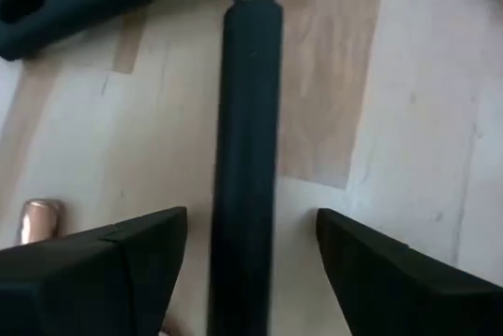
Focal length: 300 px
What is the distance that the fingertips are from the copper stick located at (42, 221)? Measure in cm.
7.4 cm
